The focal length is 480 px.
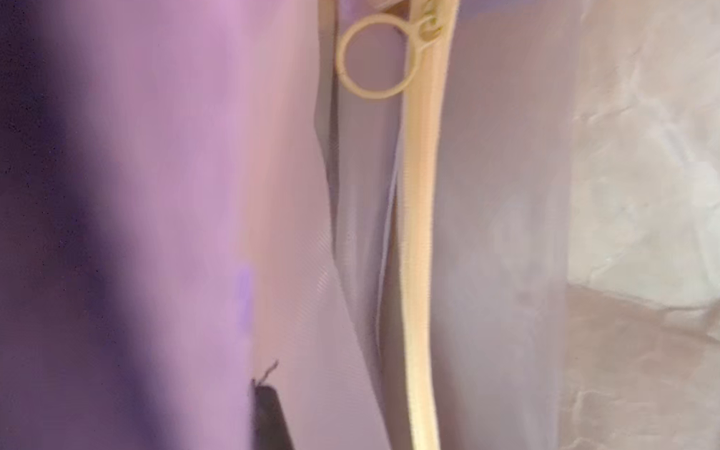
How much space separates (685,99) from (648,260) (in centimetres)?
6.6

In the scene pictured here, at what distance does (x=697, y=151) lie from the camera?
19.9 cm

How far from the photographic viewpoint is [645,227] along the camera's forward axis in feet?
0.736

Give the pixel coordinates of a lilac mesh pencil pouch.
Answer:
[158,25]

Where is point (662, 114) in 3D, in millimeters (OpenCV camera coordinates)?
(102, -38, 197)

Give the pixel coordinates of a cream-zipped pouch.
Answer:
(425, 247)

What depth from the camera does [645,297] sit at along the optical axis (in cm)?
23.9

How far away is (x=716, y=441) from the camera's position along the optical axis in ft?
0.701

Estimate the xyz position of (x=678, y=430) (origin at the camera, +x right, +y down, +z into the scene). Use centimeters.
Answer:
(10.8, 6.5, 21.9)

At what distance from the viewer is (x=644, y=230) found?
225 mm

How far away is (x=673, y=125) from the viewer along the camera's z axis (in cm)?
19.7

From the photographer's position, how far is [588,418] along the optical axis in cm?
23.3

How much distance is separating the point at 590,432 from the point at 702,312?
0.060 m

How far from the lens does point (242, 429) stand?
85 millimetres
